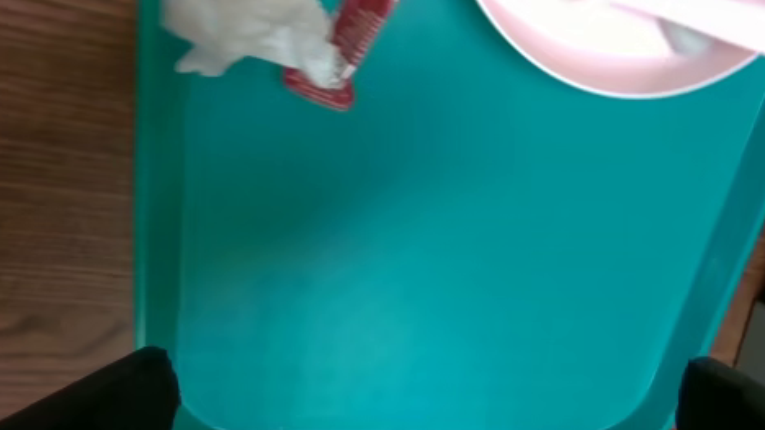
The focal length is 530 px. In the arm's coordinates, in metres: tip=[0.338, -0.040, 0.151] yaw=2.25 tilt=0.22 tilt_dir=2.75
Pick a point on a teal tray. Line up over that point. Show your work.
Teal tray: at (438, 262)
Where the gripper would land: (358, 145)
Offset right in the picture ≈ 0.038 m
Offset up in the picture ≈ -0.063 m
Picture right, in the arm's axes = (cos(yaw), sin(yaw)) = (cos(2.25), sin(2.25)) = (-0.628, 0.778)
Picture up, in the arm's axes = (-sin(yaw), cos(yaw)) = (-0.778, -0.628)
Move = offset right × picture right + offset up × picture up = 0.038 × (-0.628, 0.778) + (-0.063) × (-0.778, -0.628) = (0.025, 0.069) m
New position = tip + move = (0.338, -0.040) + (0.025, 0.069) = (0.363, 0.029) m
Length of the move = √(0.025² + 0.069²) = 0.073 m
Lined up before the move (within 0.02 m)? 0.073 ≥ 0.02, so no
